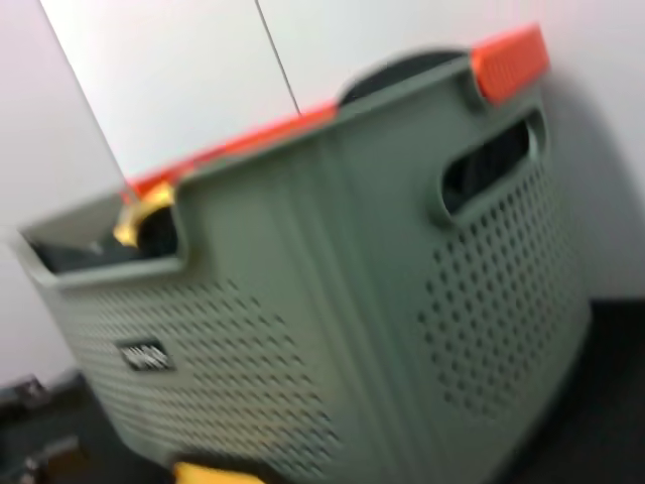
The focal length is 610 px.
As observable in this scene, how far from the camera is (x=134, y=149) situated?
2.751ft

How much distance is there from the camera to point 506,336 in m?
0.348

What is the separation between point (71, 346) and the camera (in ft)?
1.537

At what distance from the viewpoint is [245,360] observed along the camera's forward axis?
326mm

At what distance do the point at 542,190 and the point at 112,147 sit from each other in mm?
661

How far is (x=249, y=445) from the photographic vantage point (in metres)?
0.366

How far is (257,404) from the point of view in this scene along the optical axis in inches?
13.38

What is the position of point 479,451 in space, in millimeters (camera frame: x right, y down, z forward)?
(82, 113, 335)

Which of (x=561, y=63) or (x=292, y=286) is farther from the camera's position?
(x=561, y=63)

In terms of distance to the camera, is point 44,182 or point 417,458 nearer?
point 417,458

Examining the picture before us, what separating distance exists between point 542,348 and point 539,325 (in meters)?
0.016

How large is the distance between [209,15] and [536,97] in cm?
41.0

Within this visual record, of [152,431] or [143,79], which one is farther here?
[143,79]

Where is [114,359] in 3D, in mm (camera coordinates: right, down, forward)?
(-149, 80, 425)

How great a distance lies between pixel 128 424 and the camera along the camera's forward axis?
0.465m

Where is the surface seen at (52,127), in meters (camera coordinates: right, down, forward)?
(-0.367, -0.154, 0.817)

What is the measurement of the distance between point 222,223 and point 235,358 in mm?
88

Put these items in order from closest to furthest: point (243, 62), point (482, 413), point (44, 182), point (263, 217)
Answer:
point (263, 217) → point (482, 413) → point (243, 62) → point (44, 182)

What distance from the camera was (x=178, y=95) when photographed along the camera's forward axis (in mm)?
745

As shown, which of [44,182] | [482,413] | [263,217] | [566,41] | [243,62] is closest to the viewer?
[263,217]

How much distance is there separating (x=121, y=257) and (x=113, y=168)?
522 mm

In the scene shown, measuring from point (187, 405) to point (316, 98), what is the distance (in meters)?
0.327

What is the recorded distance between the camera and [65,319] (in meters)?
0.446
